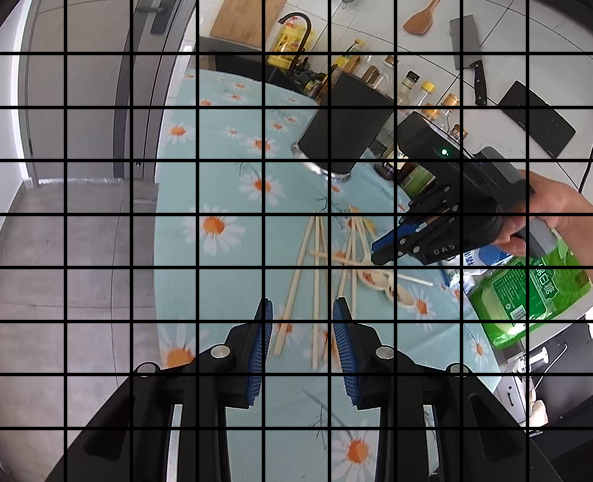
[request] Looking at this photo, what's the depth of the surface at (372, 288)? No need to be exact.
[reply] The surface at (372, 288) sits 278 millimetres from the camera.
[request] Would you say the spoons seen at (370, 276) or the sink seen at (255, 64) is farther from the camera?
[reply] Between the spoons seen at (370, 276) and the sink seen at (255, 64), the object deeper in the scene is the sink.
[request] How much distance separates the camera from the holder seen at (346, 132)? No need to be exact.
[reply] The holder seen at (346, 132) has a depth from the camera of 345 millimetres.
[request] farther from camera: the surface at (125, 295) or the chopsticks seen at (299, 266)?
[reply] Comparing the surface at (125, 295) with the chopsticks seen at (299, 266), the object at greater depth is the surface at (125, 295).
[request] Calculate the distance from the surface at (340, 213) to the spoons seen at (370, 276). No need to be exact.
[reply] The surface at (340, 213) and the spoons seen at (370, 276) are 106 millimetres apart.
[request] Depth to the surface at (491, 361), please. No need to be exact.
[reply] The camera's distance to the surface at (491, 361) comes out to 294 millimetres.
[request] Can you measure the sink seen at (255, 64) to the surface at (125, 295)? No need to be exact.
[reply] The surface at (125, 295) lies at a distance from the sink seen at (255, 64) of about 1162 millimetres.
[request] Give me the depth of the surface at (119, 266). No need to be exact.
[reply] The surface at (119, 266) is at a depth of 952 millimetres.
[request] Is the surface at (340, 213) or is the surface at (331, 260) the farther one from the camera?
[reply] Of the surface at (340, 213) and the surface at (331, 260), the more remote from the camera is the surface at (340, 213).
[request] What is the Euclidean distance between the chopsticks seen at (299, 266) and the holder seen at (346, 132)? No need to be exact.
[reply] The vector from the chopsticks seen at (299, 266) to the holder seen at (346, 132) has a length of 223 millimetres.
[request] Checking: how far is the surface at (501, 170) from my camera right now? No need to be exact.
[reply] Looking through the camera, the surface at (501, 170) is about 148 millimetres away.
